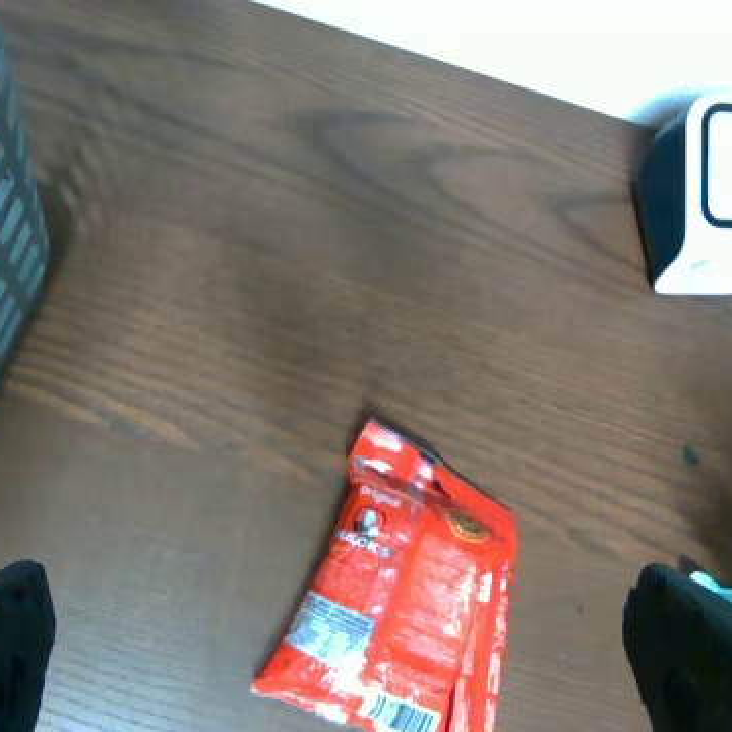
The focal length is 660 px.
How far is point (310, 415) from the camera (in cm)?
43.0
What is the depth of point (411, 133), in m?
0.509
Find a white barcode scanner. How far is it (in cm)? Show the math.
Pixel: (716, 186)
Opposite edges: (716, 96), (716, 293)
Span in the image = 293 − 96 = 197 px
Physical span ≈ 13.9 cm
Distance from the camera = focal length × physical span ÷ span in the image = 660 × 13.9 ÷ 197 = 46.6 cm
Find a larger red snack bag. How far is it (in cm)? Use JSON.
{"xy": [391, 653], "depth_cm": 36.2}
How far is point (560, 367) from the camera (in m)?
0.469
